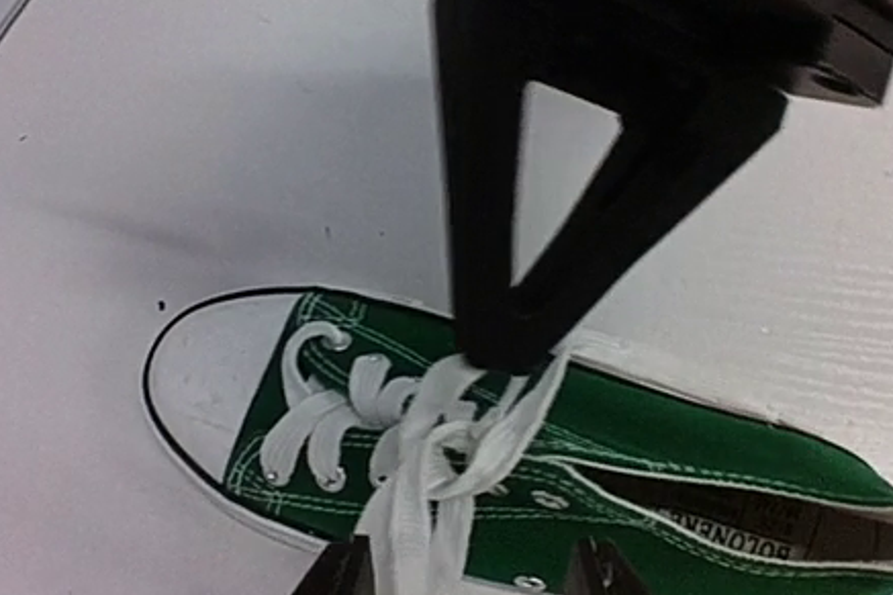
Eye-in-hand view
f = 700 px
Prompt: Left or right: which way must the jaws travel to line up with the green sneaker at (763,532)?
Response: right

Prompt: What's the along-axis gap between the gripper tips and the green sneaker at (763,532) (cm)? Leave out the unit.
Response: 4.1

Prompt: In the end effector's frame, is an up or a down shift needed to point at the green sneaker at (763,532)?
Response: down

